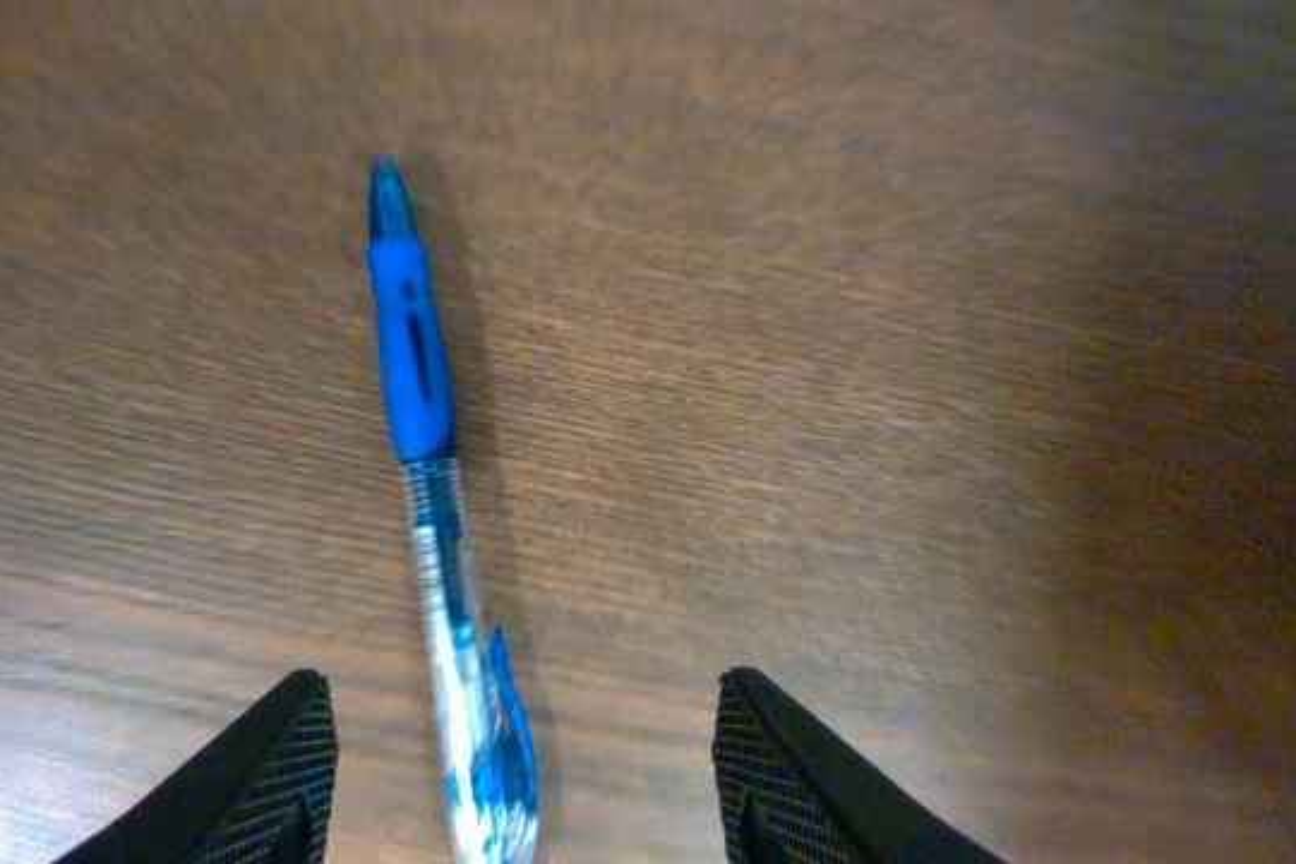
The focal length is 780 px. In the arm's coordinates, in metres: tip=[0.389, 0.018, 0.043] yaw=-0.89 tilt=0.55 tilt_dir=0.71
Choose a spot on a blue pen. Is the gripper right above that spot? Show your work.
Blue pen: at (481, 721)
Going straight down, the gripper lands at: (532, 639)
Error right in the picture ~ -0.009 m
Error up in the picture ~ -0.013 m
Picture right, in the arm's axes = (cos(yaw), sin(yaw)) = (cos(-0.89), sin(-0.89)) = (0.629, -0.777)
Picture up, in the arm's axes = (-sin(yaw), cos(yaw)) = (0.777, 0.629)
Move = error right * picture right + error up * picture up = -0.009 * (0.629, -0.777) + (-0.013) * (0.777, 0.629) = (-0.016, -0.001) m
Target = tip + move = (0.389, 0.018) + (-0.016, -0.001) = (0.373, 0.017) m
Length of the move = sqrt((-0.016)**2 + (-0.001)**2) = 0.016 m
Lined up (within 0.02 m)? 0.016 < 0.02, so yes
